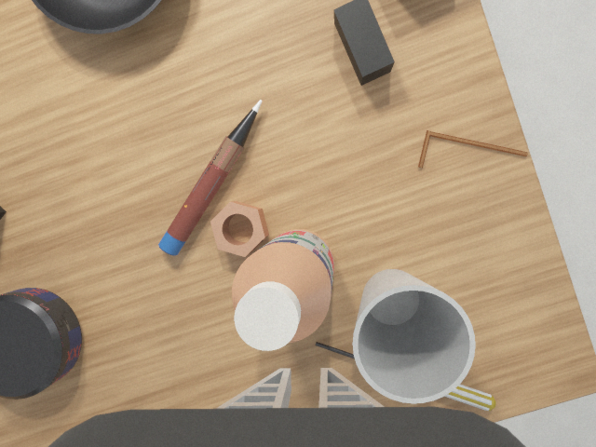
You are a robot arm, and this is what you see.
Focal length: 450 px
Looking through the camera, the block seen at (x=363, y=40) is about 32.0 cm away.
In camera coordinates, the marker seen at (x=208, y=185) has a depth of 35.0 cm.
The distance between the lens and the screwdriver seen at (x=457, y=395) is 34.6 cm.
When the bottle seen at (x=285, y=282) and the nut seen at (x=224, y=233) are compared by camera distance, the farther is the nut.
The can seen at (x=20, y=342) is at a depth of 35.6 cm.
